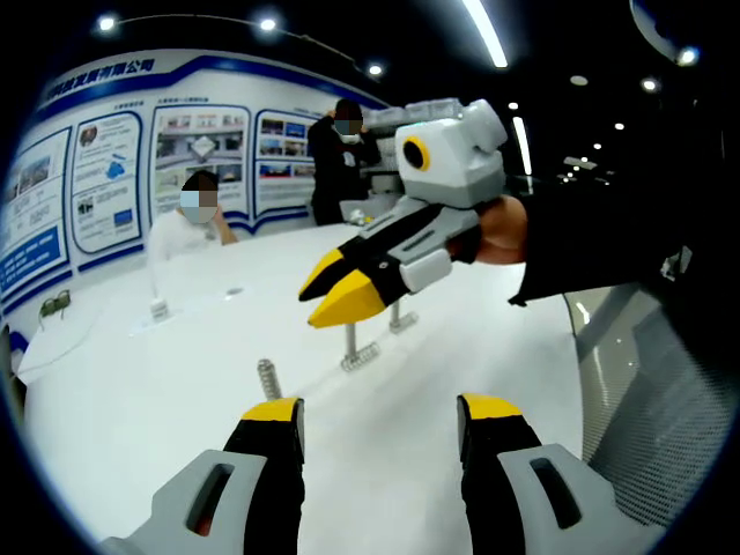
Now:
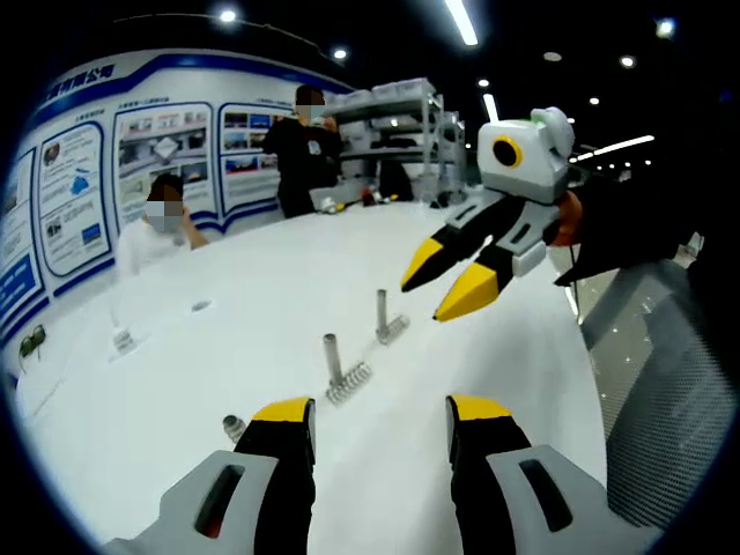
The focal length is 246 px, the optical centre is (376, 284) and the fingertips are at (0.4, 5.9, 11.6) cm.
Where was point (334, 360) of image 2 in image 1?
[351, 338]
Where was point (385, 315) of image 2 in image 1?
[398, 311]
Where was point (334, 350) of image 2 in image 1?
[352, 331]
